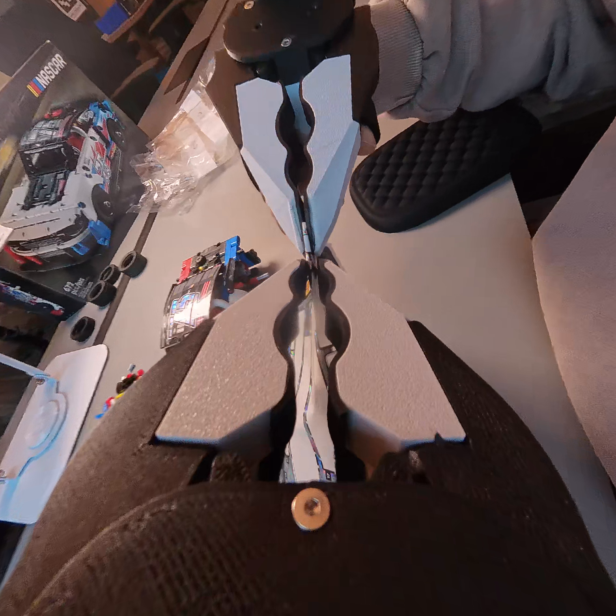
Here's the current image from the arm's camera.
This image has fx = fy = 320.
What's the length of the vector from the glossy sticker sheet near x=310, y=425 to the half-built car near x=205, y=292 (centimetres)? Best guess: 16.5 centimeters.
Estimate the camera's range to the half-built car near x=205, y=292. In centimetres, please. It's roughly 32.6 centimeters from the lens.
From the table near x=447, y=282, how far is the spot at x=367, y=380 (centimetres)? It comes to 23.4 centimeters.
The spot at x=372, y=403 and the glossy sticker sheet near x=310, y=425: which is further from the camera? Looks like the glossy sticker sheet near x=310, y=425.
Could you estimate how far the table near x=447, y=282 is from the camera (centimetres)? I'd estimate 28.0 centimeters.
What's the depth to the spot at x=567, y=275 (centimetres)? I'd say 20.9 centimeters.
